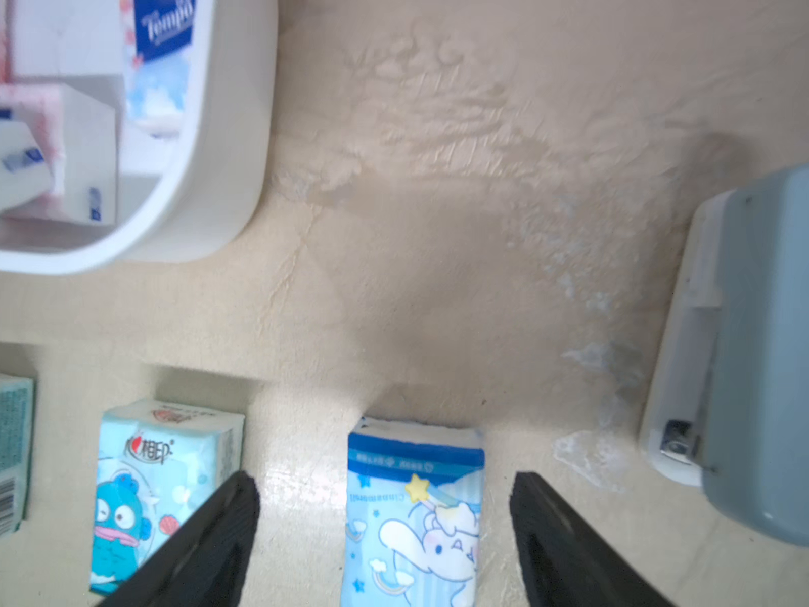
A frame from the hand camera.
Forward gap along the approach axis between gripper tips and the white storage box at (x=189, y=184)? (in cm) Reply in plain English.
4.5 centimetres.
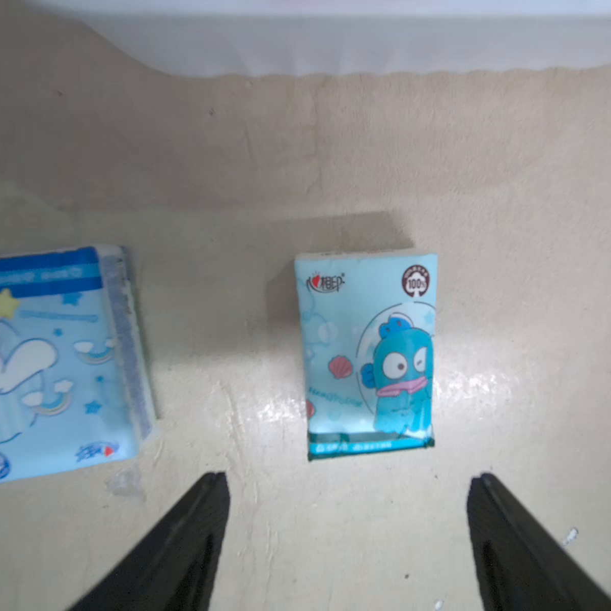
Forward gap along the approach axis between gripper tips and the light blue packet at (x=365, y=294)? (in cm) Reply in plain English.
4.3 centimetres.
